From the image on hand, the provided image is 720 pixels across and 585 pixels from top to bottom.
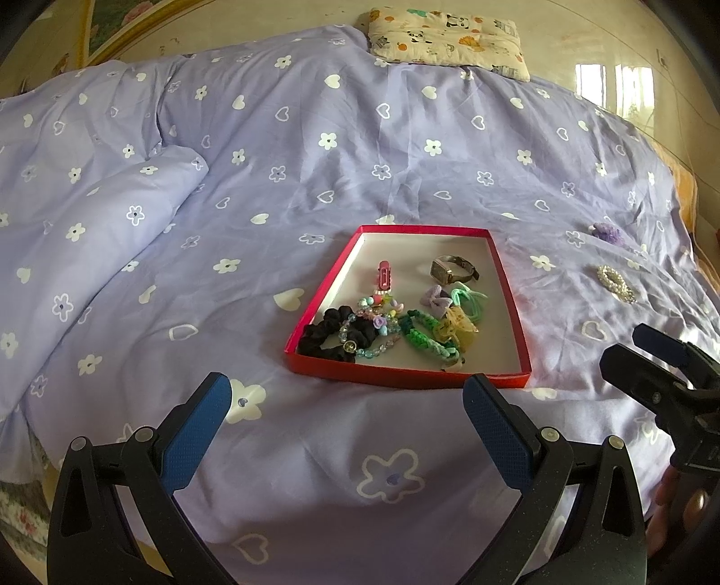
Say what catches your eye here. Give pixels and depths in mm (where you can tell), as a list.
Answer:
- beaded bracelet (373, 349)
- wristwatch (452, 269)
- lilac bow (435, 300): 290 mm
- lilac bedspread (342, 171): 565 mm
- pink hair clip (384, 276): 350 mm
- black scrunchie (330, 335): 278 mm

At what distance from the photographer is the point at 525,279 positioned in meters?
0.324

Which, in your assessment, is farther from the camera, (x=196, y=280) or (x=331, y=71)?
(x=331, y=71)

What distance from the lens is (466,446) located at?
0.465 feet

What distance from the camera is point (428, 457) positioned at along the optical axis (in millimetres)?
145

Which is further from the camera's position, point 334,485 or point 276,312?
point 276,312

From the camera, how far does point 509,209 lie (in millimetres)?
481

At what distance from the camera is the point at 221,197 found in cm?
58.7

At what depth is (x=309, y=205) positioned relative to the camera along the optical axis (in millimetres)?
544

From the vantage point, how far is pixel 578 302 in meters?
0.271

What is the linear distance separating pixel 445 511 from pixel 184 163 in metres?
0.797

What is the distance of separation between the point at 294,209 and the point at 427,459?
1.666ft

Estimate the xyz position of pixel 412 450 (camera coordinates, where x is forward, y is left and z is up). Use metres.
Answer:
(0.151, -0.041, -0.096)

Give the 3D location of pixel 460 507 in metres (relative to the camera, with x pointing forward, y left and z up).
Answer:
(0.120, -0.068, -0.127)

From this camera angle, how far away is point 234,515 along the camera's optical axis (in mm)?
134

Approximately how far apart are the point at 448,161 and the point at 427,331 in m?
0.479

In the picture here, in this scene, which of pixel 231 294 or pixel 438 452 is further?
pixel 231 294

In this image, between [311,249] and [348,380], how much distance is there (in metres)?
0.248
